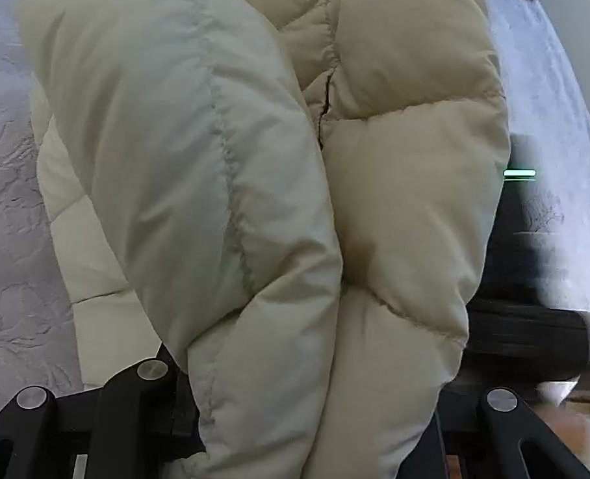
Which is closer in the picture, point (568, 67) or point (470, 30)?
point (470, 30)

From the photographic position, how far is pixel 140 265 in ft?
0.211

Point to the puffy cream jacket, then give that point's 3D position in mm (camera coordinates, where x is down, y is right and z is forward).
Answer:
(264,150), at (-15, -5, 66)

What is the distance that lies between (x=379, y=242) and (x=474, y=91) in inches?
1.30

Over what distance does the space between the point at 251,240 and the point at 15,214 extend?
0.622 ft

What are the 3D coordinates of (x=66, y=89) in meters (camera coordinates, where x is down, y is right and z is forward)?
(-0.026, -0.041, 0.059)

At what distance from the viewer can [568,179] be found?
1.683 ft

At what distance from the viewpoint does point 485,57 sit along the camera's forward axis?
0.063 meters

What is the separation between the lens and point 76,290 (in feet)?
0.450

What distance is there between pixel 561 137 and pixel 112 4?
0.672 metres

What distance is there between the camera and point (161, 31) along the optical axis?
5.9 cm

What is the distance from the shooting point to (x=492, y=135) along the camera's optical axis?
0.066 metres

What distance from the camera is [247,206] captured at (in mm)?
65

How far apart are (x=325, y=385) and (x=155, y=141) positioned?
50 mm

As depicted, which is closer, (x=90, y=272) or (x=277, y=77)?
(x=277, y=77)

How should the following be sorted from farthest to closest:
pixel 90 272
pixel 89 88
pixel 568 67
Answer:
pixel 568 67 > pixel 90 272 > pixel 89 88

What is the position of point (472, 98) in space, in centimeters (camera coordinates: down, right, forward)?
(-2.5, 3.3, 6.6)

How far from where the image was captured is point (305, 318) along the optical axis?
6.5cm
